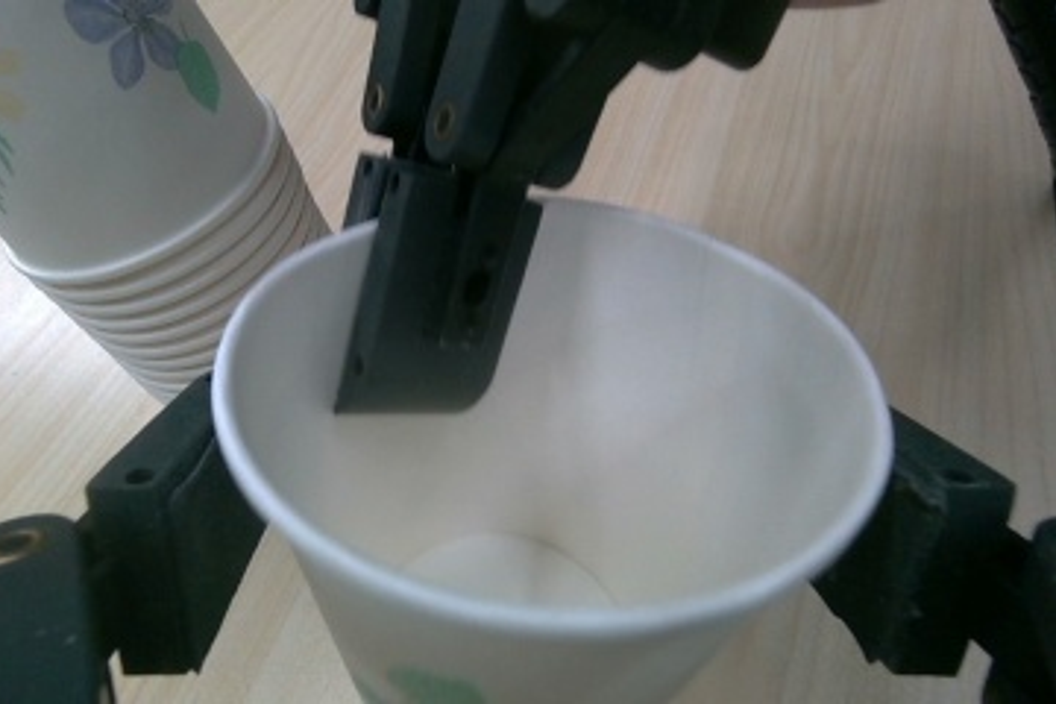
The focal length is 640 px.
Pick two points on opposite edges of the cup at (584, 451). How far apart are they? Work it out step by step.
True size ≈ 6.3 cm
Edge pixels: (224, 451), (890, 451)
Apparent size = 890 − 224 = 666 px
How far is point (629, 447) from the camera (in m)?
0.101
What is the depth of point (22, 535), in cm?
6.3
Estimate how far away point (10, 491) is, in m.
0.237
